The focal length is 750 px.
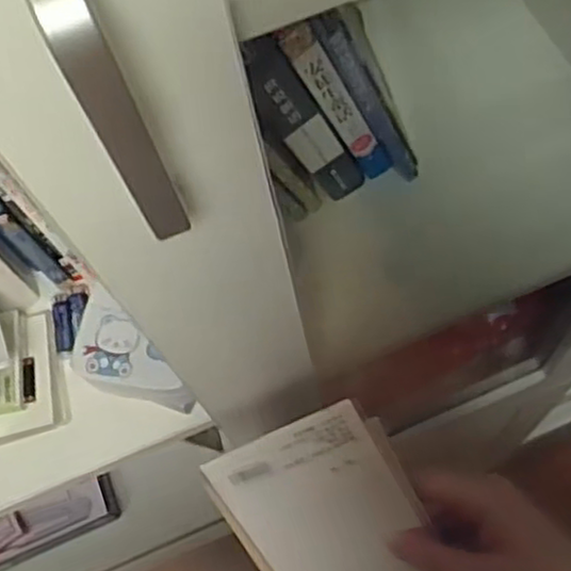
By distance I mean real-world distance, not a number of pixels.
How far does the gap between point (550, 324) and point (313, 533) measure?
1.603ft

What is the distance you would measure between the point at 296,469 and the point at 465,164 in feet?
1.783

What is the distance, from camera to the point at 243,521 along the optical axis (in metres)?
0.403

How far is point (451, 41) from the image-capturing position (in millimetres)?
807

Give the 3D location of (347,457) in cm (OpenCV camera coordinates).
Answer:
(3.2, 8.9, 38.4)

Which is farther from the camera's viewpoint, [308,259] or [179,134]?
[308,259]

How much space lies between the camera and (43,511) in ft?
2.846

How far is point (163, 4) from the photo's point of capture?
180 millimetres

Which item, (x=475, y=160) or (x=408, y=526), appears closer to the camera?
(x=408, y=526)

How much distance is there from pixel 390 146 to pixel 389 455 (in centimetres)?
25.6

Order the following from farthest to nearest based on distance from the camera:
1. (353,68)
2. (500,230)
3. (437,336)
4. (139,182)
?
(437,336) > (500,230) > (353,68) > (139,182)

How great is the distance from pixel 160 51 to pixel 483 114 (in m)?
0.653

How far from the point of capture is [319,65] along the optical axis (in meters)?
0.462

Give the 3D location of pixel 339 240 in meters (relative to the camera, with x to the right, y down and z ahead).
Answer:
(0.069, -0.058, 0.955)

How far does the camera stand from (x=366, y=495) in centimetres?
39.8

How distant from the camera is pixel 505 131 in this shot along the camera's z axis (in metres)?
0.752

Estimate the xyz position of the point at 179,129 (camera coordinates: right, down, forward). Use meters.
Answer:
(-0.031, -0.046, 0.221)

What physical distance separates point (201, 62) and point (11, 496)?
0.479 metres

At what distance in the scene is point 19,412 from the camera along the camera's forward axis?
54.3 centimetres

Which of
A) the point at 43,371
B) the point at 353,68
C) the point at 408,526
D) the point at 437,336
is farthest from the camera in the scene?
the point at 437,336

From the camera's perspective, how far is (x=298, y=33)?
1.423 ft

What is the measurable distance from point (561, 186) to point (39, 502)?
66.0 cm

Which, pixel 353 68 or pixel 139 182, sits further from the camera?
pixel 353 68
